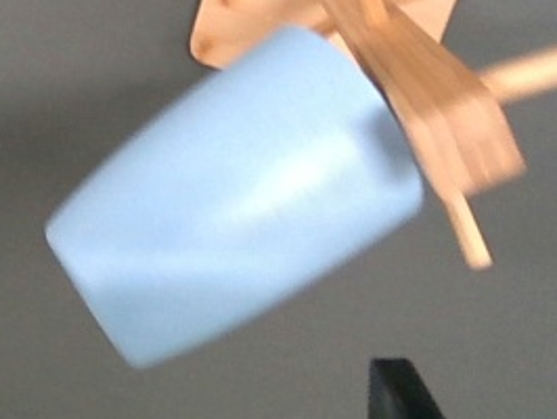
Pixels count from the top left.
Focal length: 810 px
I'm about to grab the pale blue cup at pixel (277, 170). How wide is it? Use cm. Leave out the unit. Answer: 7.2
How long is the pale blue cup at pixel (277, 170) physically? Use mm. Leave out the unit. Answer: 108
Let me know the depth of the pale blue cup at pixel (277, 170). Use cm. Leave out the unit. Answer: 24.2
